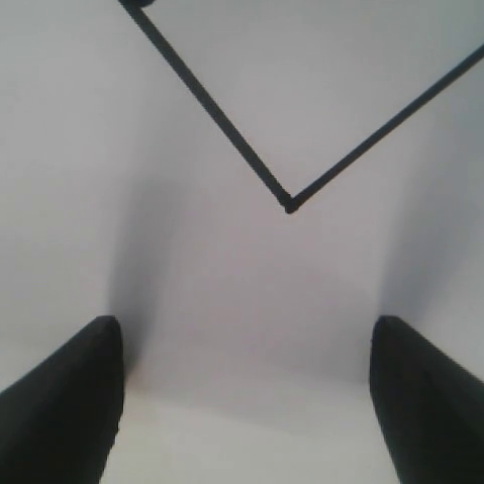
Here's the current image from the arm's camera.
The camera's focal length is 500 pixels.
Before grasping the paper located at [40, 152], should you move the gripper right? Answer yes or no.
no
In the wrist-mounted camera's picture, how far above or below the tool's aim does the paper located at [40, 152] appear in centimetres?
4.3 cm up
If we only count the gripper's forward direction, how far is the paper located at [40, 152] from the fingertips in centimetres?
2.6 cm
